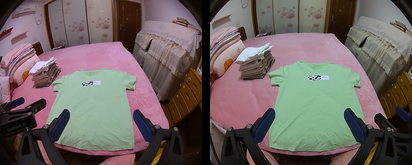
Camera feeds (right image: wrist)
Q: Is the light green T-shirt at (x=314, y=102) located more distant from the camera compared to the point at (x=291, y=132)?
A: yes
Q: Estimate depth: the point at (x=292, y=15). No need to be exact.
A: About 158 cm.
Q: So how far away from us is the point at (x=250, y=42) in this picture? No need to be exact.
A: Its depth is about 117 cm.
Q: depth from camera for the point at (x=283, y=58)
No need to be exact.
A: I'd estimate 69 cm.
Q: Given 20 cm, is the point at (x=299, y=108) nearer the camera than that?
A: no
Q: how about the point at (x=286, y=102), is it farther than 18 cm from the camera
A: yes
